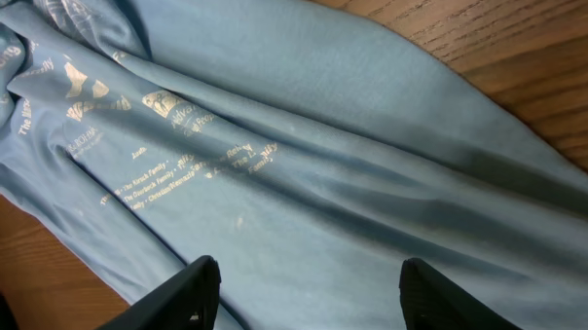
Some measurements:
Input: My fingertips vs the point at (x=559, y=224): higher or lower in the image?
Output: Lower
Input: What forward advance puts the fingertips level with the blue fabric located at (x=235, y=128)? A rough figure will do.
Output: Approximately 114 mm
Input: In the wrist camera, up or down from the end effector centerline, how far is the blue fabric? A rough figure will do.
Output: Up: 6 mm
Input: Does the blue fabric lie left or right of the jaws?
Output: Left
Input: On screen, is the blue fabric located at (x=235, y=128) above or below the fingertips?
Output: Above
